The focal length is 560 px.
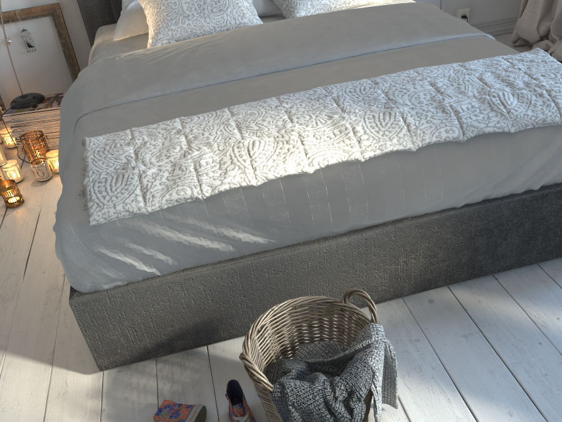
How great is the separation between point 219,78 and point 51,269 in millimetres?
955

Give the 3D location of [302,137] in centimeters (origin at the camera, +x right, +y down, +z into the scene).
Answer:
(5, -19, 146)

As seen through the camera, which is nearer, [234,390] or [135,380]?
[234,390]

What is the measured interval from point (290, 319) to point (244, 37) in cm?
124

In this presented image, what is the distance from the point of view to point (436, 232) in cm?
161

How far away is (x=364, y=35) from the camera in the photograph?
211 cm

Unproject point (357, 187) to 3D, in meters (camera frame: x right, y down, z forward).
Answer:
(0.20, -0.06, 1.45)

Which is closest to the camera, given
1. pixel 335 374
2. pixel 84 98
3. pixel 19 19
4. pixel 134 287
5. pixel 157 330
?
pixel 335 374

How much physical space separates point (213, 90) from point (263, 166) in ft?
2.09

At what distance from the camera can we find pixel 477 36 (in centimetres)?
213

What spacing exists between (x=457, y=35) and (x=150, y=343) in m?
1.57

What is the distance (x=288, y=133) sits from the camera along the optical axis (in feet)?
4.84

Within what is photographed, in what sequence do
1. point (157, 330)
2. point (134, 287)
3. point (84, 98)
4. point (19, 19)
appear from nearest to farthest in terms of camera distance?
1. point (134, 287)
2. point (157, 330)
3. point (84, 98)
4. point (19, 19)

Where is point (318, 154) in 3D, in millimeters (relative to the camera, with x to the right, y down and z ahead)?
(97, -143, 1429)

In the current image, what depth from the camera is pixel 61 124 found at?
86.3 inches

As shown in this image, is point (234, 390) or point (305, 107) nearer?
point (234, 390)

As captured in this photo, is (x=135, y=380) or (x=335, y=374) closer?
(x=335, y=374)

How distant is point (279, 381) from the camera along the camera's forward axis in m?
1.17

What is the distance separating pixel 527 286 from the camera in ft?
5.73

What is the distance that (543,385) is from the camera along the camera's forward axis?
1.44 meters

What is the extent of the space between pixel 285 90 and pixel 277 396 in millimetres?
1036

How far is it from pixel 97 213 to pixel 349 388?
2.36 ft

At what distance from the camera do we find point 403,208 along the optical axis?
1.48 meters
